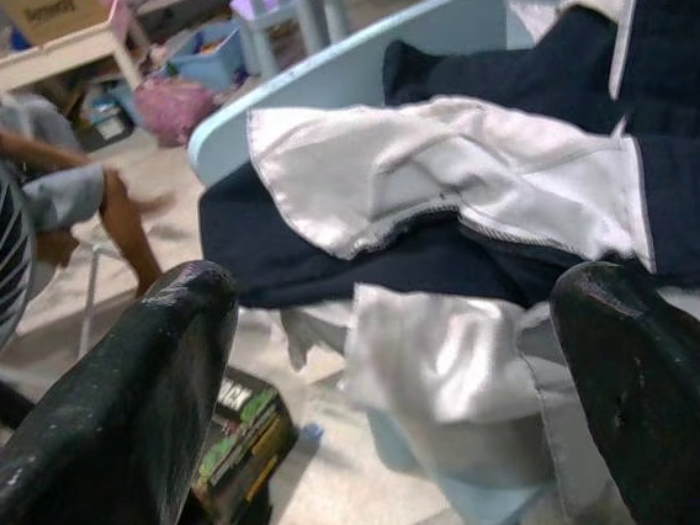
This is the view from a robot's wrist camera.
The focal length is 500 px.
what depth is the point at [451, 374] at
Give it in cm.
24
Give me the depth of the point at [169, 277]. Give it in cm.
9
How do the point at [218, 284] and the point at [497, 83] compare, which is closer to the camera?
point at [218, 284]
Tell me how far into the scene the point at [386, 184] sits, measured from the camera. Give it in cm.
28
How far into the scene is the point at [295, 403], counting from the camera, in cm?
96
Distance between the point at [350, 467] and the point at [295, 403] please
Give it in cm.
17
